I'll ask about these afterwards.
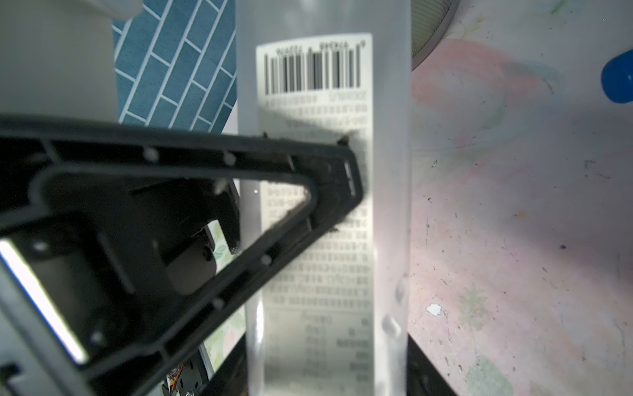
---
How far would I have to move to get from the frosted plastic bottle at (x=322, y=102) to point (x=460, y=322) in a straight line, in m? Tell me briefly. Around 0.22 m, point to point.
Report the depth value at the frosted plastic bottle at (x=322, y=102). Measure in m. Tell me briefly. The depth is 0.06 m.
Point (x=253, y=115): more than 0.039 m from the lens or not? yep
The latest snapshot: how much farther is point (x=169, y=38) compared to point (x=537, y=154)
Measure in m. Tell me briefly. About 0.28 m.
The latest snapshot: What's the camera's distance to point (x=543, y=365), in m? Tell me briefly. Around 0.16 m.
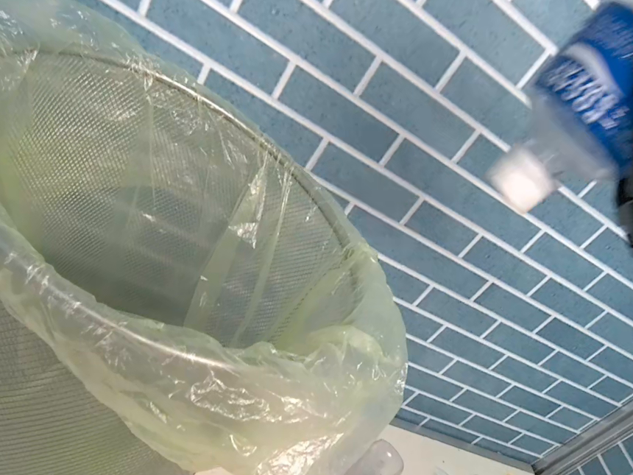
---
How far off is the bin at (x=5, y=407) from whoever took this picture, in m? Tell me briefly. The depth is 0.26 m.
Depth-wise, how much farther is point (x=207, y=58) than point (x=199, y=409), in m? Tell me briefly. Just about 0.25 m.
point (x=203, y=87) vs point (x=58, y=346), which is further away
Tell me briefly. Point (x=203, y=87), it's more distant.
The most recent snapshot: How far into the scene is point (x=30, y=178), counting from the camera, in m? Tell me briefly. The camera is 0.37 m from point (x=30, y=178).
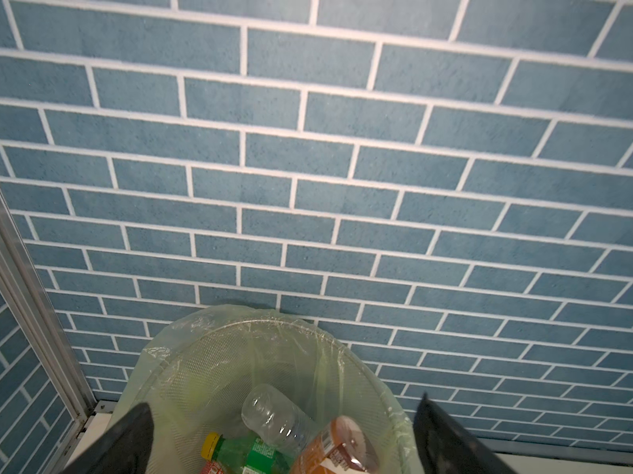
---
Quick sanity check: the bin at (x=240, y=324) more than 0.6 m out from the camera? nope
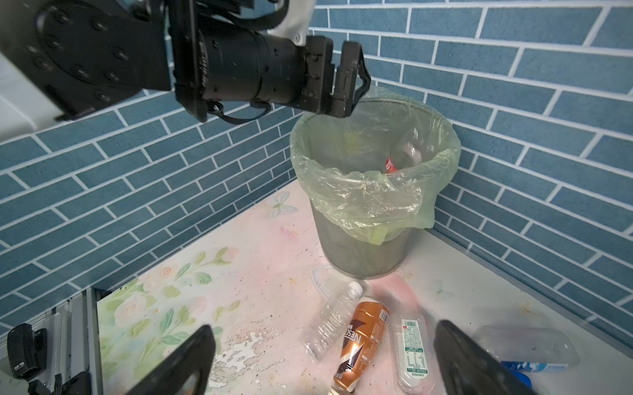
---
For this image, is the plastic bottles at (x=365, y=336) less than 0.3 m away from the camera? nope
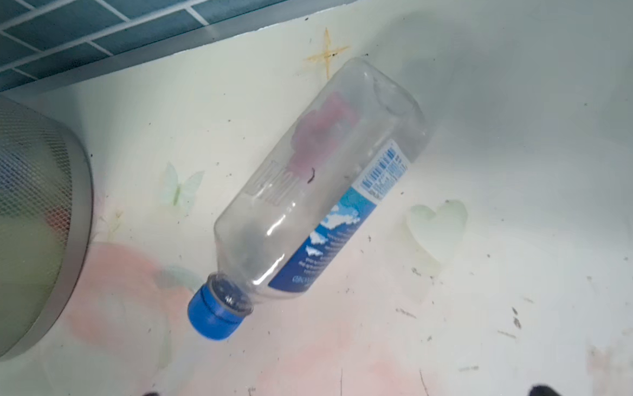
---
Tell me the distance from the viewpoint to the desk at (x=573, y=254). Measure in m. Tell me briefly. Its depth is about 0.17 m.
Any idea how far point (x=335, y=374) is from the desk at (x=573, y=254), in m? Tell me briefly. Approximately 0.14 m.
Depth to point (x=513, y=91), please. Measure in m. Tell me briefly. About 0.20 m from the camera.
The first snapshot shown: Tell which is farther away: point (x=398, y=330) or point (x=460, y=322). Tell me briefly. point (x=460, y=322)
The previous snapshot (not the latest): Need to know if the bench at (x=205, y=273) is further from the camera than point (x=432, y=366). yep
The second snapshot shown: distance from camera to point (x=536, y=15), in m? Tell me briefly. Looks like 0.46 m.
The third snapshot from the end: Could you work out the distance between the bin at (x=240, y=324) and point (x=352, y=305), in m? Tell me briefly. Around 0.17 m.
